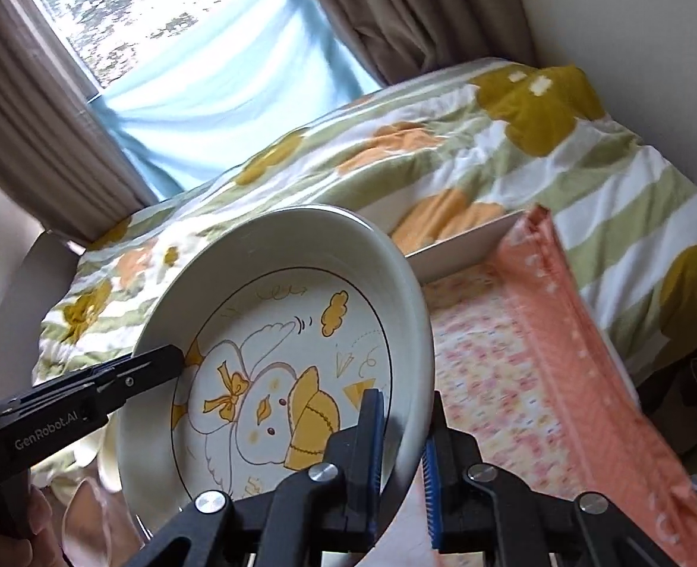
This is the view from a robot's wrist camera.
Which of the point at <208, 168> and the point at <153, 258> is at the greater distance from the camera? Between the point at <208, 168> and the point at <153, 258>, the more distant from the lens is the point at <208, 168>.
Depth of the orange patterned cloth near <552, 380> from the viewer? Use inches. From the look of it, the orange patterned cloth near <552, 380> is 8.9 inches from the camera.
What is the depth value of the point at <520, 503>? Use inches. The depth of the point at <520, 503> is 2.3 inches.
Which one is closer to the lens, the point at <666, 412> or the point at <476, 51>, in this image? Comparing the point at <666, 412> and the point at <476, 51>, the smaller distance from the camera belongs to the point at <666, 412>.
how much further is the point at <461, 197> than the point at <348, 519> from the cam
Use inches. The point at <461, 197> is farther from the camera than the point at <348, 519> by 21.9 inches.
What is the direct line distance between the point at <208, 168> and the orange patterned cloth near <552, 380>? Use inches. From the point at <208, 168> to the orange patterned cloth near <552, 380> it is 60.9 inches.
